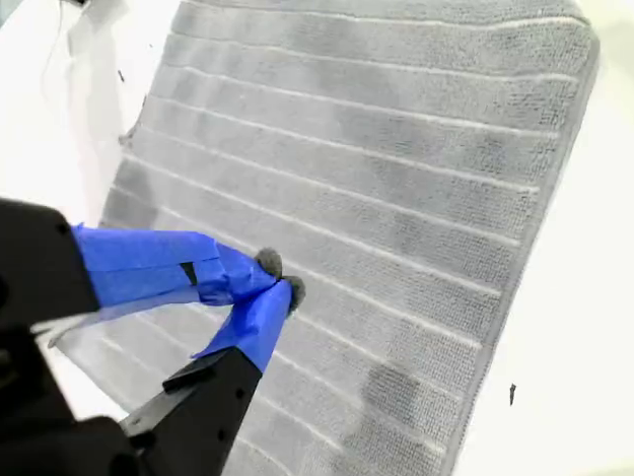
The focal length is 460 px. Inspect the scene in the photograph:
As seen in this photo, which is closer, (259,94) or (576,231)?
(576,231)

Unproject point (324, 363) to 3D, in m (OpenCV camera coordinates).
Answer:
(0.004, 0.064, 0.232)

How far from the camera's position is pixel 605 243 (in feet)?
0.603

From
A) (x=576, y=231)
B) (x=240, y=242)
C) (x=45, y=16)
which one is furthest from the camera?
(x=45, y=16)

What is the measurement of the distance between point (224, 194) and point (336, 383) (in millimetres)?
134

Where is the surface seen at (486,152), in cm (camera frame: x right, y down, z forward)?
(7.9, -4.0, 21.4)

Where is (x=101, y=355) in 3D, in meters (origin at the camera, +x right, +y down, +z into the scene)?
(-0.146, 0.080, 0.314)

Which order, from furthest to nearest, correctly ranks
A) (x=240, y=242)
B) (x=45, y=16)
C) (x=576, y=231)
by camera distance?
(x=45, y=16)
(x=240, y=242)
(x=576, y=231)

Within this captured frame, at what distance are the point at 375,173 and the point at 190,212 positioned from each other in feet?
0.419

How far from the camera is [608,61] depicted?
195 millimetres

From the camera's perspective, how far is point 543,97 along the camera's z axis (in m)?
0.205

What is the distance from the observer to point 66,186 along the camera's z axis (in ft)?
1.207

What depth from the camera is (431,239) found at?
0.714ft

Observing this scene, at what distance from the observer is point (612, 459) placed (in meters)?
0.171

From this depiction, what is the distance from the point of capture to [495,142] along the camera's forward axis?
0.213 meters

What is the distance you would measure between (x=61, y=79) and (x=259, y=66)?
218 millimetres

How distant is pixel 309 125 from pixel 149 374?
0.599ft

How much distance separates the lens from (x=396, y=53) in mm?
249

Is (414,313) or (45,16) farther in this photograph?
(45,16)

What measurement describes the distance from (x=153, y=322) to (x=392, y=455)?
16.9cm

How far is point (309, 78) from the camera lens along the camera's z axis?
0.275 metres

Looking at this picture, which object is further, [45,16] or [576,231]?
[45,16]

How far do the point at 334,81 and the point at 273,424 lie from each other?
0.628 ft
